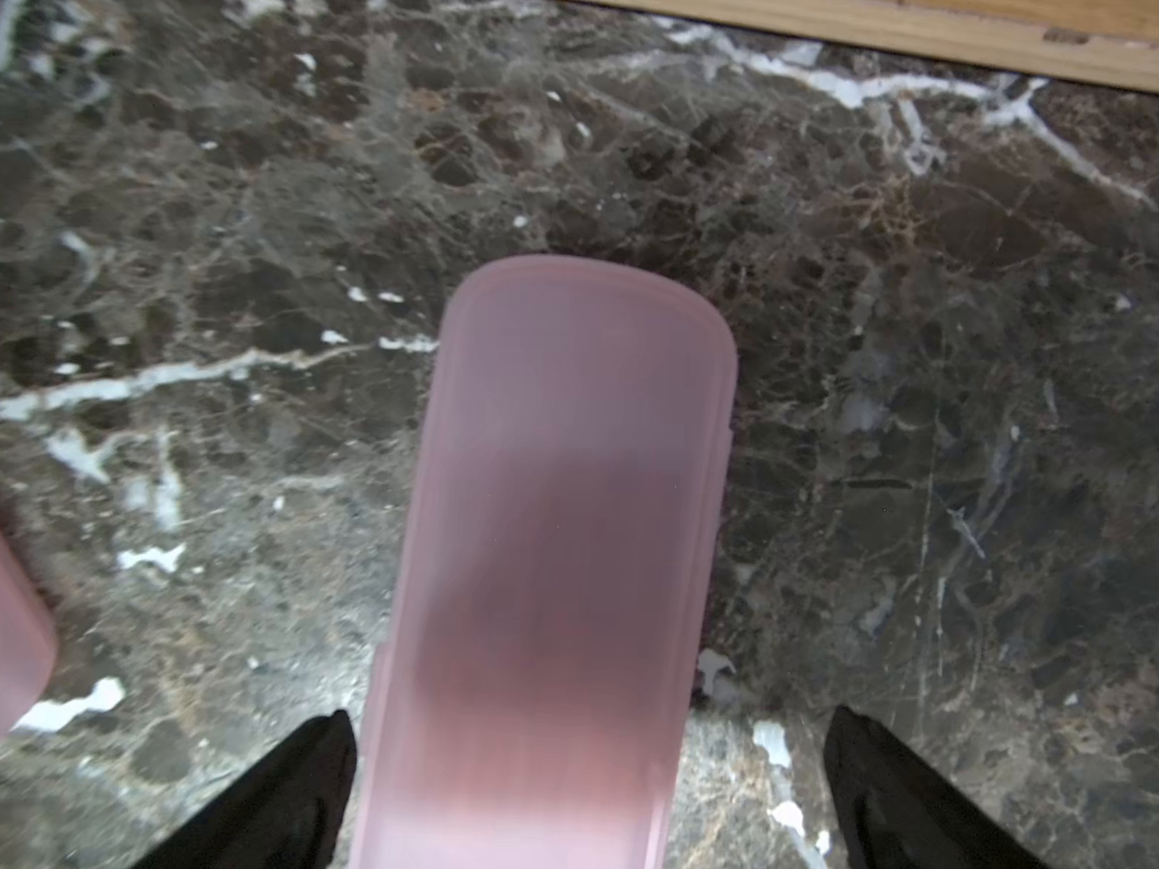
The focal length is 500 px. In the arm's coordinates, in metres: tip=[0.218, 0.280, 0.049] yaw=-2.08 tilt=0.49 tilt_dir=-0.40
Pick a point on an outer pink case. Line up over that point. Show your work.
Outer pink case: pixel (534, 663)
Spot straight below the gripper: (594, 652)
Error right in the picture: about -0.016 m
Error up in the picture: about -0.002 m
Picture right, in the arm's axes = (cos(yaw), sin(yaw)) = (cos(-2.08), sin(-2.08)) = (-0.487, -0.873)
Picture up, in the arm's axes = (-sin(yaw), cos(yaw)) = (0.873, -0.487)
Move = error right * picture right + error up * picture up = -0.016 * (-0.487, -0.873) + (-0.002) * (0.873, -0.487) = (0.006, 0.015) m
Target = tip + move = (0.218, 0.280) + (0.006, 0.015) = (0.224, 0.295) m
Distance to move = sqrt(0.006^2 + 0.015^2) = 0.016 m
Lined up to begin with (within 0.02 m)? 0.016 < 0.02, so yes
